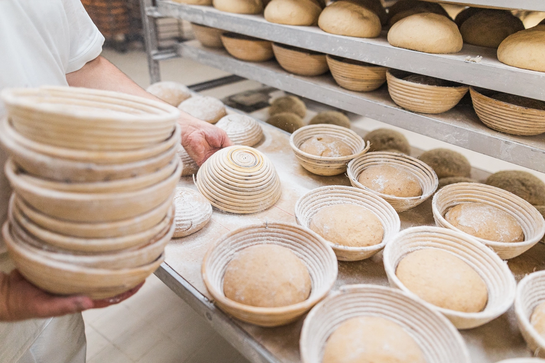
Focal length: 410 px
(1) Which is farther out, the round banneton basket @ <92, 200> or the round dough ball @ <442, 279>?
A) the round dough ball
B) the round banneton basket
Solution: A)
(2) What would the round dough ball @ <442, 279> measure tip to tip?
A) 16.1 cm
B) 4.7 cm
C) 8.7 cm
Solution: A)
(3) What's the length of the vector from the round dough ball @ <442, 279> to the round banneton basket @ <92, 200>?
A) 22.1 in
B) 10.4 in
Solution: A)
